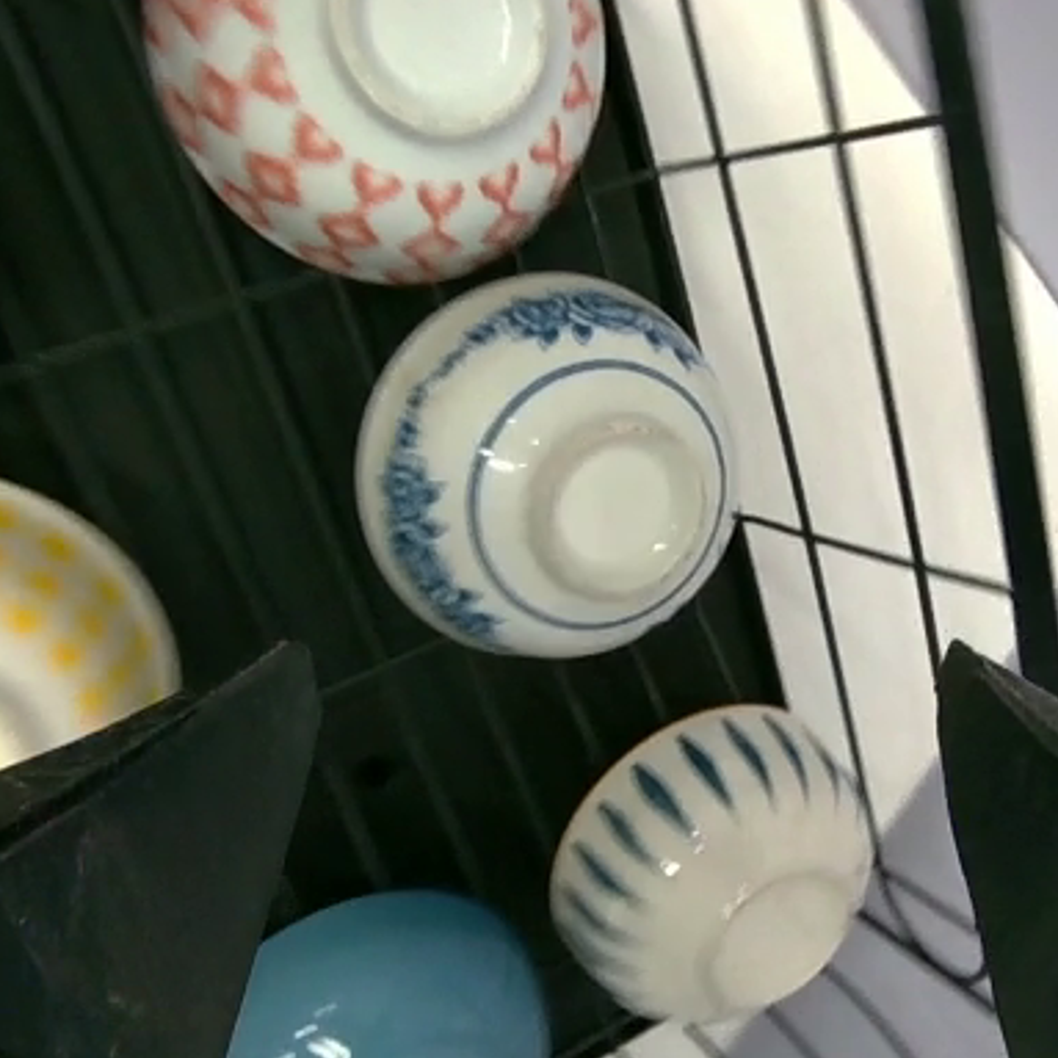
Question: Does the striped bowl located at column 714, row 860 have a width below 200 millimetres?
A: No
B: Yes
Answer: B

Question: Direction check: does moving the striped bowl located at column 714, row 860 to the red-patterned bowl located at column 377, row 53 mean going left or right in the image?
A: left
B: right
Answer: A

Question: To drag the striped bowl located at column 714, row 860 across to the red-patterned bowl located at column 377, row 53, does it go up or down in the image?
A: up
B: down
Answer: A

